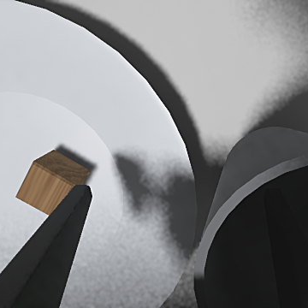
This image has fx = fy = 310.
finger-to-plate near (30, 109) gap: 9.5 centimetres
